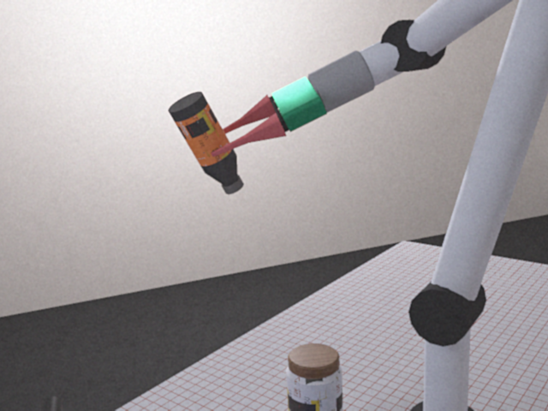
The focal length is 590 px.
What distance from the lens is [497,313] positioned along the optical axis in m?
1.05

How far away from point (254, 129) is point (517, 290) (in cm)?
67.0

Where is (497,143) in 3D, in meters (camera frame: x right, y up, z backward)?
(0.218, 0.060, -0.577)

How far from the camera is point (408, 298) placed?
113.4 cm

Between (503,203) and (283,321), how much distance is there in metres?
0.55

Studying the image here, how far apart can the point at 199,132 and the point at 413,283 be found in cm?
62.4

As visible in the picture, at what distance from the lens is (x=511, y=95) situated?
560 millimetres

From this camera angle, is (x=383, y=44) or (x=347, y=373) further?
(x=347, y=373)

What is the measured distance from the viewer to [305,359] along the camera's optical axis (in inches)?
26.77

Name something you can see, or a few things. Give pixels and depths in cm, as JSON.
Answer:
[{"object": "bottle", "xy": [206, 139], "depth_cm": 78.6}, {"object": "jar", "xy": [314, 378], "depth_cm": 66.4}]

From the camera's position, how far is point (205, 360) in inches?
37.03

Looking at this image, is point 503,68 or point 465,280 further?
point 465,280

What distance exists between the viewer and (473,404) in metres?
0.79

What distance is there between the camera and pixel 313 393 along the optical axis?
26.17 inches

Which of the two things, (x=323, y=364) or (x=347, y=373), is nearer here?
(x=323, y=364)

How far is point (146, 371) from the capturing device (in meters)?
2.47

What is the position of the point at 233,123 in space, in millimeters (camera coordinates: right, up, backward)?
(-57, 116, -840)

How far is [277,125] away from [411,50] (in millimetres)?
196
